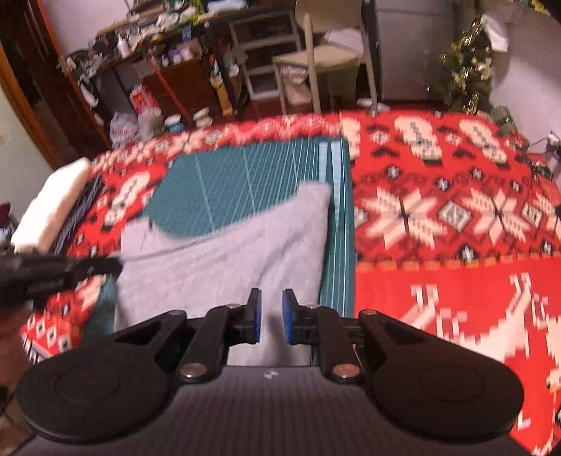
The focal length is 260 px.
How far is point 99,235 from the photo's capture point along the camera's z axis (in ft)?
1.186

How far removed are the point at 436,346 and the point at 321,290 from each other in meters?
0.170

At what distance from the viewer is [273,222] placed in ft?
0.836

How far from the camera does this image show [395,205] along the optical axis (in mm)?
266

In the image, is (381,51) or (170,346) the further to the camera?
(381,51)

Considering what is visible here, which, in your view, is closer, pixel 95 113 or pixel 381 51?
pixel 381 51

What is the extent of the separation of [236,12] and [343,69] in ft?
2.338

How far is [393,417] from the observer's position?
3.8 centimetres

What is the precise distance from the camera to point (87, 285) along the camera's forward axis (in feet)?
0.975

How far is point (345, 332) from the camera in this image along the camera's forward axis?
75 millimetres

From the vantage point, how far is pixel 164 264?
26.2 cm

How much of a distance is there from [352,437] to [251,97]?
6.760 feet

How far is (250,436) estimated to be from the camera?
3.7cm

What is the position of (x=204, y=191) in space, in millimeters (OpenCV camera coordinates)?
(-93, -56, 358)

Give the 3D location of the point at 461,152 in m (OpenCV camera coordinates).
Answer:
(0.284, -0.116, 0.294)

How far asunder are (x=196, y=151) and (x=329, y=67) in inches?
30.75

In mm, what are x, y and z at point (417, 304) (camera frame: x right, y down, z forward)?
(127, 63, 193)

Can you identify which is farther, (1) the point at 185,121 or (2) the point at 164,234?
(1) the point at 185,121

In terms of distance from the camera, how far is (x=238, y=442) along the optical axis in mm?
35

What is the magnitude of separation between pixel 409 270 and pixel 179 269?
225mm

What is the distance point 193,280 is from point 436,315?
0.225 m

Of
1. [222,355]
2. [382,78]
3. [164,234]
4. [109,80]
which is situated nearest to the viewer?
[222,355]

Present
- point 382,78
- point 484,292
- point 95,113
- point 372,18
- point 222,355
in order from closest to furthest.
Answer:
point 222,355 < point 484,292 < point 372,18 < point 382,78 < point 95,113
